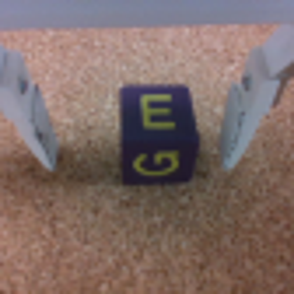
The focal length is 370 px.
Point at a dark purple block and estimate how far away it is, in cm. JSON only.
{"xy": [159, 138], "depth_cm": 15.4}
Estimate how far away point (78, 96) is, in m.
0.208
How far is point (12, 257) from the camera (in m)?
0.151
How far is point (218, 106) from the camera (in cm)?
20.8
